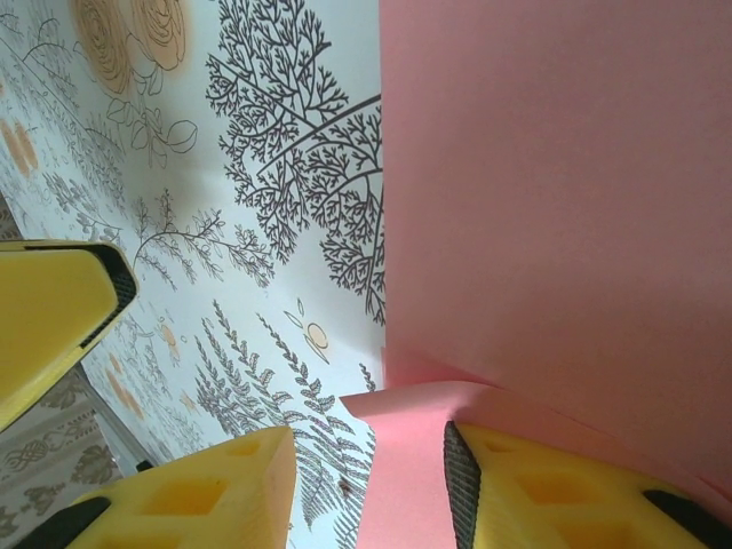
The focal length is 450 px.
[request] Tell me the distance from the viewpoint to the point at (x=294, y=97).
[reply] 87 mm
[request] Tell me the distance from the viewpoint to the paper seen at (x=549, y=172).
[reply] 59 mm
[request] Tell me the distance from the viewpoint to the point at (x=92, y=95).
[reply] 160 mm
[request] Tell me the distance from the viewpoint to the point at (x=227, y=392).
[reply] 185 mm
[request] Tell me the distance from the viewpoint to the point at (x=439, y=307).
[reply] 81 mm
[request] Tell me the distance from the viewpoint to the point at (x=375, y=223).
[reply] 86 mm
